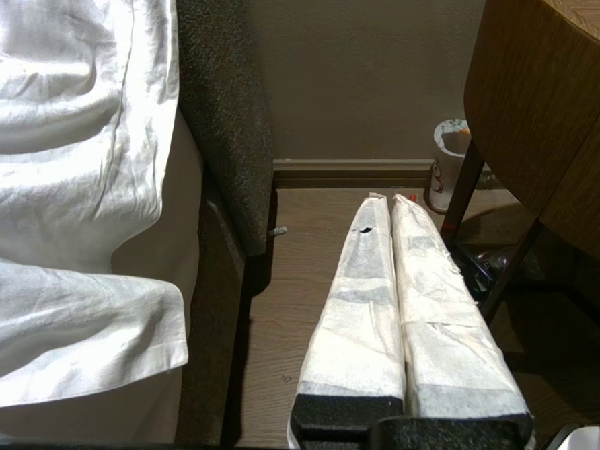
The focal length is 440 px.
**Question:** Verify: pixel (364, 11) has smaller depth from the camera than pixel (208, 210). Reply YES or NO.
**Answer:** NO.

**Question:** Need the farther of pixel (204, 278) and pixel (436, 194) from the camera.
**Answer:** pixel (436, 194)

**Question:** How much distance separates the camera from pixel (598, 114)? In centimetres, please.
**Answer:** 26.7

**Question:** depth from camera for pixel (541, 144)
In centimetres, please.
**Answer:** 32.4

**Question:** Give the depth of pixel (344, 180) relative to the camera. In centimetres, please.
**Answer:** 102.4

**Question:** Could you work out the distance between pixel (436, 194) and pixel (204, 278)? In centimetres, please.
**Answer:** 58.5

